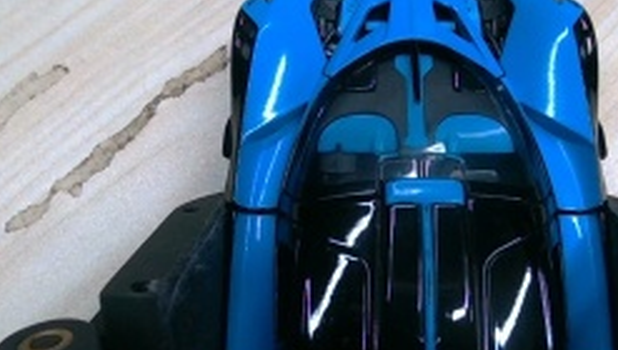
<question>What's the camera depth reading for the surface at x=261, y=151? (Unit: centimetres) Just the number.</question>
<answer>8.6</answer>
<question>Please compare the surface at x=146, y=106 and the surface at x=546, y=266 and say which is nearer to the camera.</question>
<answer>surface at x=546, y=266</answer>
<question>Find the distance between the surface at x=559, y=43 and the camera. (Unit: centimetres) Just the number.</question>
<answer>8.4</answer>
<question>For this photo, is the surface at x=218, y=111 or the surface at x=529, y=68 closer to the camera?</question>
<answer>surface at x=529, y=68</answer>
